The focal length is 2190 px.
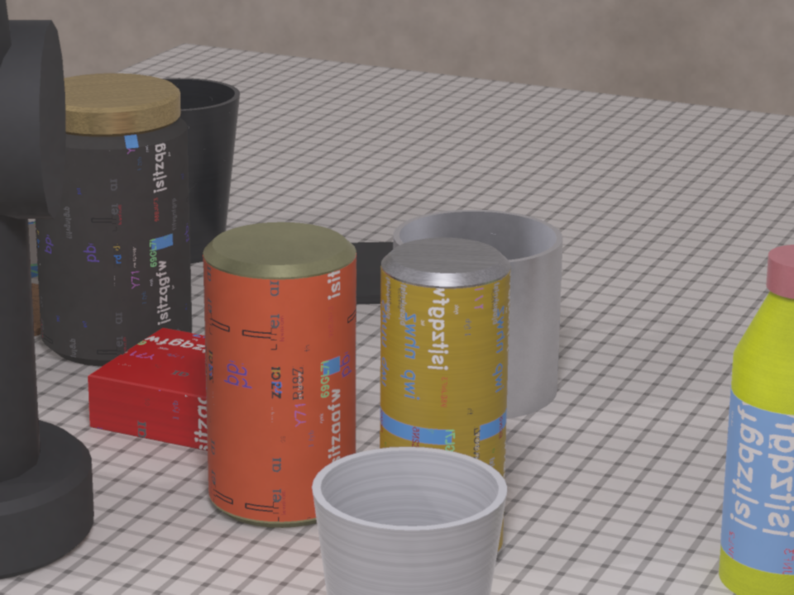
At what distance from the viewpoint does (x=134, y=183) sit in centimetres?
109.6

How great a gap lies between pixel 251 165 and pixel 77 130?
0.390m

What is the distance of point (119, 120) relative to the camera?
1085 mm

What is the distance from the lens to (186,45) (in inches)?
70.58

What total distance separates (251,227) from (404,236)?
0.491 ft

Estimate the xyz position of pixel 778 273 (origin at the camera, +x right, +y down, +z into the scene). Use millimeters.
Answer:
(150, -9, 862)

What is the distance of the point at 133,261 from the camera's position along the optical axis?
110.9 centimetres

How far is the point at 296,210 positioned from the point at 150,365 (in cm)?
33.9

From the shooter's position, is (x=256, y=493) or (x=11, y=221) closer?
(x=11, y=221)

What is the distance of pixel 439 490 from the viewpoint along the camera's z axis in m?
0.822

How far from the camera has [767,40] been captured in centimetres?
359.9

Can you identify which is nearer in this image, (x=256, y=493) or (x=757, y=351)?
(x=757, y=351)

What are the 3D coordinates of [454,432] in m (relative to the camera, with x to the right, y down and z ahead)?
(0.023, 0.055, 0.892)

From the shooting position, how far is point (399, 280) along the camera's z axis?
877mm

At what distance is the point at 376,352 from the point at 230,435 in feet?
0.720

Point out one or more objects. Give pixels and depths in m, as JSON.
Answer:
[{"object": "can", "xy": [278, 367], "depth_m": 0.928}]

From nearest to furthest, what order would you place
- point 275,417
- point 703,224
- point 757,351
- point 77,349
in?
point 757,351 < point 275,417 < point 77,349 < point 703,224

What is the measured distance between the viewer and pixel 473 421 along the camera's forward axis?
89.3 cm
